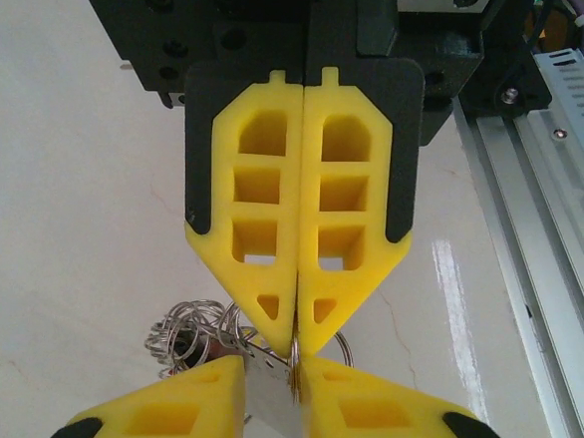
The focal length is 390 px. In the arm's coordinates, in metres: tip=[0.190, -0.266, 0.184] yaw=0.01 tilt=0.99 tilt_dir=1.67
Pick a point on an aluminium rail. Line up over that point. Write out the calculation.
Aluminium rail: at (534, 239)
Spot straight below the gripper: (308, 427)
Gap right in the picture: about 0.169 m
Gap up in the picture: about 0.118 m
Picture right, in the arm's axes = (cos(yaw), sin(yaw)) = (cos(0.01), sin(0.01)) = (1.000, 0.010)
Picture up, in the arm's axes = (-sin(yaw), cos(yaw)) = (-0.010, 1.000)
Move = gap right * picture right + gap up * picture up = 0.169 * (1.000, 0.010) + 0.118 * (-0.010, 1.000) = (0.168, 0.120) m
New position = tip + move = (0.190, -0.266) + (0.168, 0.120) = (0.358, -0.146) m
Distance to move = sqrt(0.168^2 + 0.120^2) = 0.206 m
Lined up already (within 0.02 m)? 0.206 >= 0.02, so no
